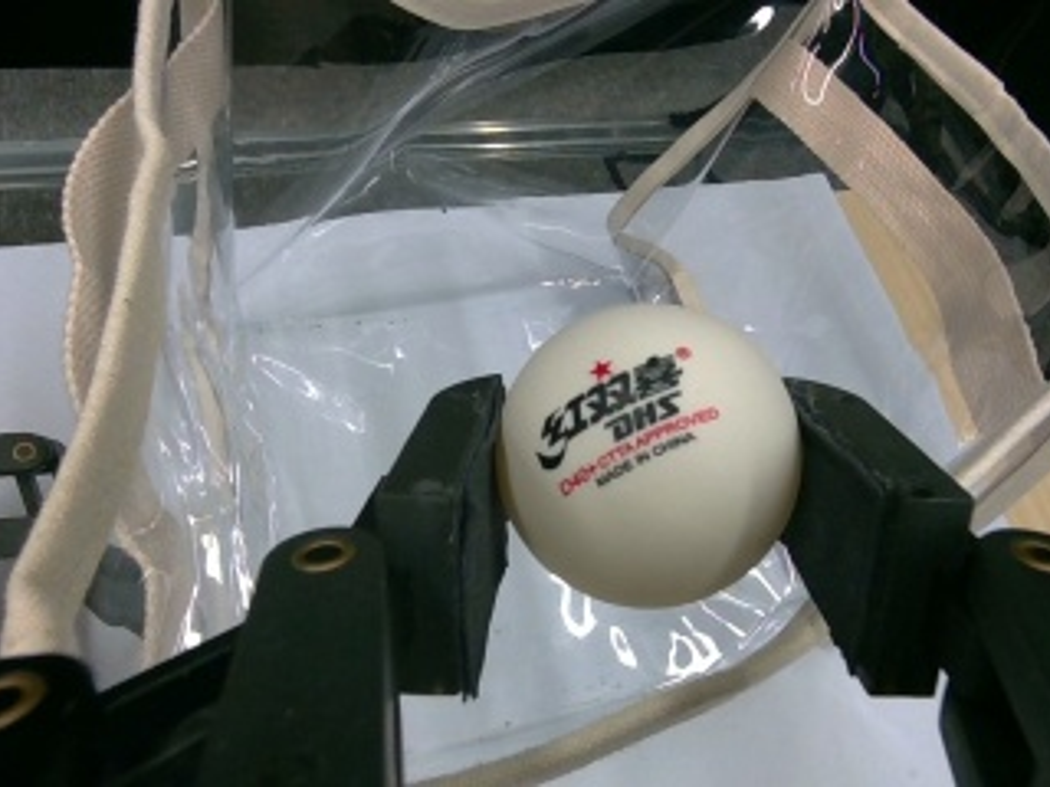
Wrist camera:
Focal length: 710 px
To reach the bag at (346, 237), the white ping-pong ball at (648, 450) would have to move horizontally in the image, toward the left.
Sliding the white ping-pong ball at (648, 450) over to the bag at (346, 237) would move it in the image in this vertical direction: up.
Pushing the bag at (346, 237) to the white ping-pong ball at (648, 450) moves it, in depth from the camera, closer
